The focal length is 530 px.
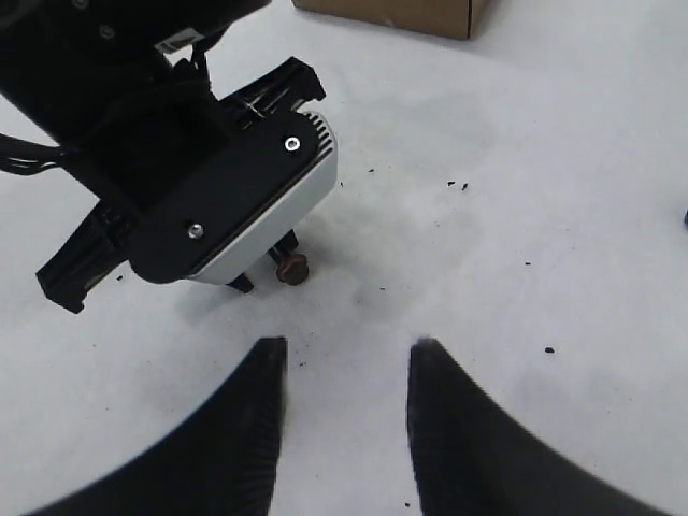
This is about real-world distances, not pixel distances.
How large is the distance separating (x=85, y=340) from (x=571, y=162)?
314 mm

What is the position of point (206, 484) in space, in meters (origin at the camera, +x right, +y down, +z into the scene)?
(-0.019, 0.033, 0.070)

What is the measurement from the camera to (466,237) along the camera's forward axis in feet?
1.031

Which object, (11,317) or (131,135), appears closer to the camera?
(131,135)

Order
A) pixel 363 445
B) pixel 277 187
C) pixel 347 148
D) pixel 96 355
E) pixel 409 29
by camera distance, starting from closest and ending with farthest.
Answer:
pixel 277 187 < pixel 363 445 < pixel 96 355 < pixel 347 148 < pixel 409 29

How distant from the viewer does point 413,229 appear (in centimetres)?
32.2

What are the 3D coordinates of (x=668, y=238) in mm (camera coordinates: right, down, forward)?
(178, 1, 297)

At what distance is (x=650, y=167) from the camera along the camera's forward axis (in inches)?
12.61

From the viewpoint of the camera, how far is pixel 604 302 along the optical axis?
0.285m

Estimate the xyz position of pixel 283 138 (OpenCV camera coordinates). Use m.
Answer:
(-0.024, -0.035, 0.189)

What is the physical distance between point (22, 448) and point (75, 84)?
0.217m

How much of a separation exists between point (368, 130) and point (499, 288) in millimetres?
141

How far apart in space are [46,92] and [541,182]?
0.264 metres

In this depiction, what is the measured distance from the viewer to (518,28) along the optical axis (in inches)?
15.34

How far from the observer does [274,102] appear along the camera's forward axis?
26.1cm

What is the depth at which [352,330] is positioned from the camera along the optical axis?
0.972 feet

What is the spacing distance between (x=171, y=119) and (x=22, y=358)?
0.207 m

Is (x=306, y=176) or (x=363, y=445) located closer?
(x=306, y=176)

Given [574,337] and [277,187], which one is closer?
[277,187]

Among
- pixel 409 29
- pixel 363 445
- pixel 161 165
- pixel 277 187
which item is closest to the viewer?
pixel 277 187

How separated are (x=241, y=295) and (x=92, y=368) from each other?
93 millimetres

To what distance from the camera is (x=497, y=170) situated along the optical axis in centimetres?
33.4

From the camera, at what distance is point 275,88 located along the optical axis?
0.264 metres
